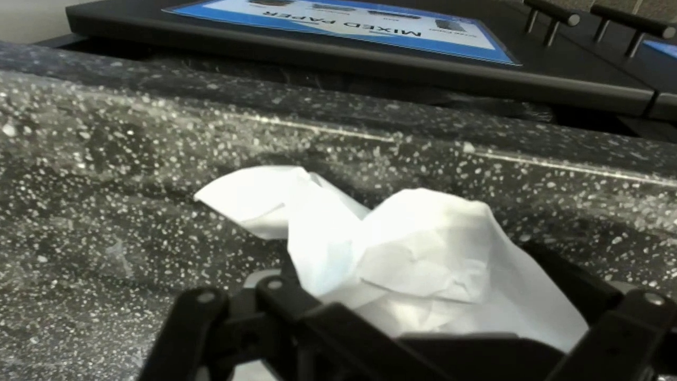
farther from lens, the point at (427, 349) or the crumpled tissue near (423, 253):
crumpled tissue near (423, 253)
farther from lens, the point at (241, 85) or the point at (619, 182):
point at (241, 85)
the point at (464, 227) distance to camera (centimeters):
13.7
line length the crumpled tissue near (423, 253) to the point at (642, 257) (centimeters):
8.3
